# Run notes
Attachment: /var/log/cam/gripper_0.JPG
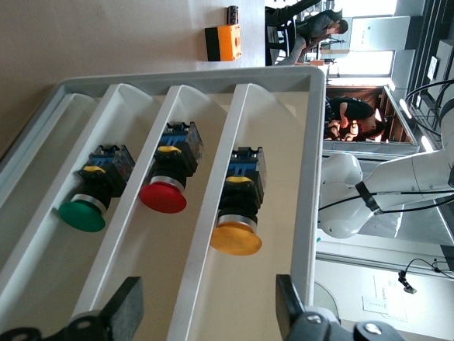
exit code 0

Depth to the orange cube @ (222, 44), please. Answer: Approx. 0.711m
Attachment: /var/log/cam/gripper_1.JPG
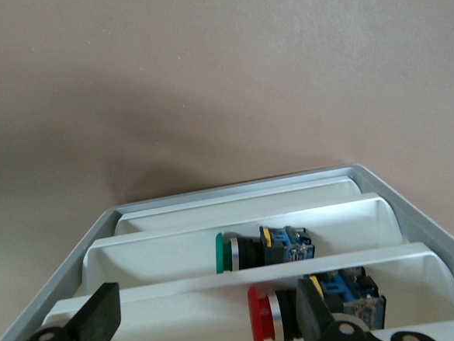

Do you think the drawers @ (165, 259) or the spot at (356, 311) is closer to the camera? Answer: The spot at (356, 311)
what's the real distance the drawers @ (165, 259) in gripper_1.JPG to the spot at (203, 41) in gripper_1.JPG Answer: Approx. 0.200m
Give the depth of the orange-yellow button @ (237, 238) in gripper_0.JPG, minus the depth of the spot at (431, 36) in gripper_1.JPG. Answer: -0.070m
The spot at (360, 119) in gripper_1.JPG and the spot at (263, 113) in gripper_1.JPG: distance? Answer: Approx. 0.098m
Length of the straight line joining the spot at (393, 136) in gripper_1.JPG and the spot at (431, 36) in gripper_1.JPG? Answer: Approx. 0.094m
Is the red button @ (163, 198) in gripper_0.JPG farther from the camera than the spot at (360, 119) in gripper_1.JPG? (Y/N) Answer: N
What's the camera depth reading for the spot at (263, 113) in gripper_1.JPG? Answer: Approx. 0.304m
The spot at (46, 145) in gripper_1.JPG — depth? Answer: Approx. 0.325m
